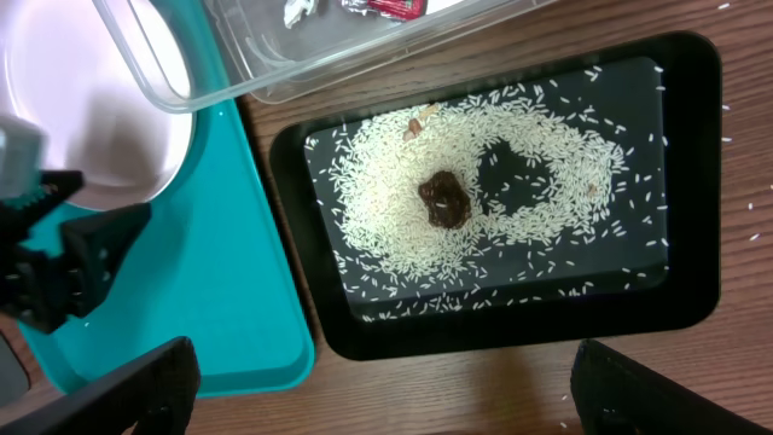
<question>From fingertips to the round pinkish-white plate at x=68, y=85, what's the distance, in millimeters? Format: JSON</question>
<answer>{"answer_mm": 358}</answer>
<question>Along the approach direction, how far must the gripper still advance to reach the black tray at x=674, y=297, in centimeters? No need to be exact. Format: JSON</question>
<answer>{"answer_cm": 16}</answer>
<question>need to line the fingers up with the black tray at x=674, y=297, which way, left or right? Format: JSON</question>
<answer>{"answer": "right"}</answer>
